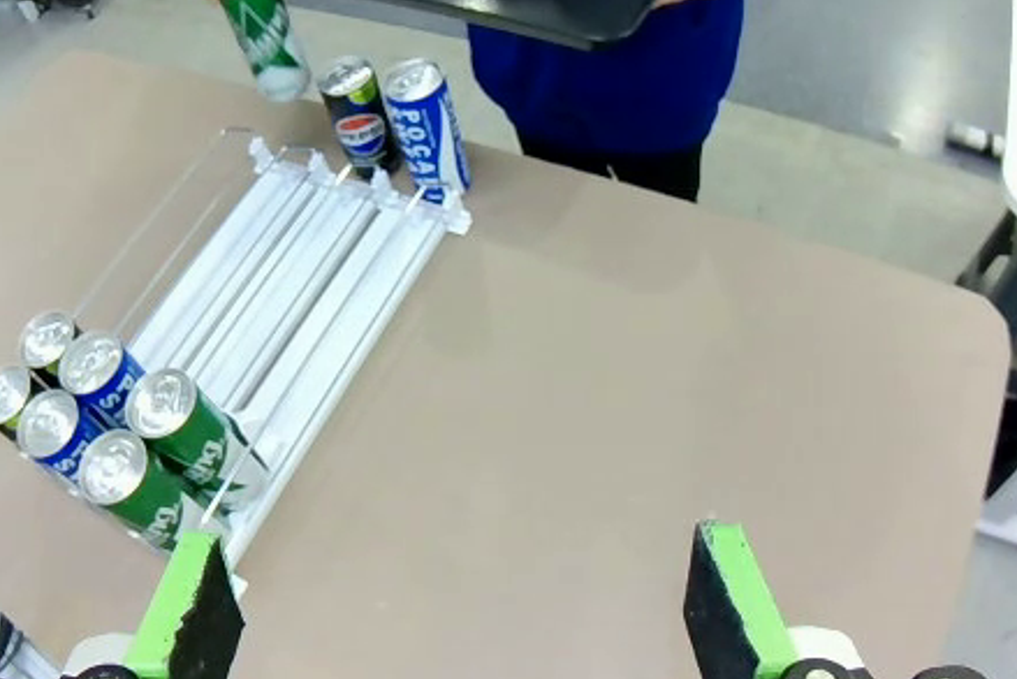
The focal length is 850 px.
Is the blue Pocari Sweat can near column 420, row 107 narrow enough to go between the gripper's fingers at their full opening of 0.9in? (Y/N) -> N
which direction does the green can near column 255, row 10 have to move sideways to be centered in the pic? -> right
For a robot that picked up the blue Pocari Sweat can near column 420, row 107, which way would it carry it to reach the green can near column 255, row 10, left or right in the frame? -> left
